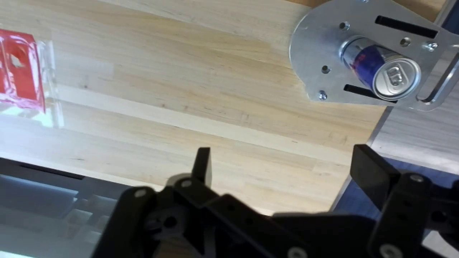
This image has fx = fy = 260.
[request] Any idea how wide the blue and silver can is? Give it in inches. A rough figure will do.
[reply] 2 inches
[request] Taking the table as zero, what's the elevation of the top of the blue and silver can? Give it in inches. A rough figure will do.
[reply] 5 inches
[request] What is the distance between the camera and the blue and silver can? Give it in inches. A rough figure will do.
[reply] 12 inches
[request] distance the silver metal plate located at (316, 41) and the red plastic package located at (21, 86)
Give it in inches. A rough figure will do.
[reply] 22 inches
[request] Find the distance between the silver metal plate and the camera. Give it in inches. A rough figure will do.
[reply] 17 inches
